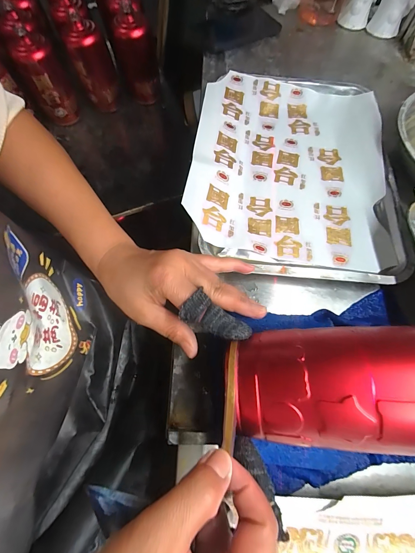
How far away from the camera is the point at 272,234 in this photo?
13.63 inches

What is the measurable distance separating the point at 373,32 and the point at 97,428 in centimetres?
80.0

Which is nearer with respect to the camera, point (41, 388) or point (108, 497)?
point (108, 497)

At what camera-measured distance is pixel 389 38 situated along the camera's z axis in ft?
1.64

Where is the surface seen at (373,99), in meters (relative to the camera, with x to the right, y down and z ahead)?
(0.266, -0.285, 0.418)

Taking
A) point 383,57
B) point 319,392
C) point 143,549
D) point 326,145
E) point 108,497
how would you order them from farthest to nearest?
point 383,57
point 326,145
point 319,392
point 108,497
point 143,549

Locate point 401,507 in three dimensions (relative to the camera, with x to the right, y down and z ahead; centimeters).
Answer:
(16.2, 19.0, 23.5)

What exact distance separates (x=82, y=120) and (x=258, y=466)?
2.613 feet

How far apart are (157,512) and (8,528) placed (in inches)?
3.27

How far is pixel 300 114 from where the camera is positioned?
422 millimetres

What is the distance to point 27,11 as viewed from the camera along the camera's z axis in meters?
0.59

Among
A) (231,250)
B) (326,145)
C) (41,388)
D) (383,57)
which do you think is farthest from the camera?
(383,57)

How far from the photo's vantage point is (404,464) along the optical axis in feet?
0.89

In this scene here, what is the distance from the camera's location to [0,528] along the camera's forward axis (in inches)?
5.95

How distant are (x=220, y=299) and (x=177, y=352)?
78mm

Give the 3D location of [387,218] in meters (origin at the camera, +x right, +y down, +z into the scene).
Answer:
(0.235, -0.077, 0.347)

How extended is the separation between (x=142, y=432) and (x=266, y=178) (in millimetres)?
361

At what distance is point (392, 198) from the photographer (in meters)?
0.35

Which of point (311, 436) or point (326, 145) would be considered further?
point (326, 145)

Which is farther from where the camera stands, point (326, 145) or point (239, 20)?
point (239, 20)

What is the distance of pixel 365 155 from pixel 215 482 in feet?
1.42

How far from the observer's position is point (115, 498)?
0.16 m

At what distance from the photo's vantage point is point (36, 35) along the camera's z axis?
1.773 ft
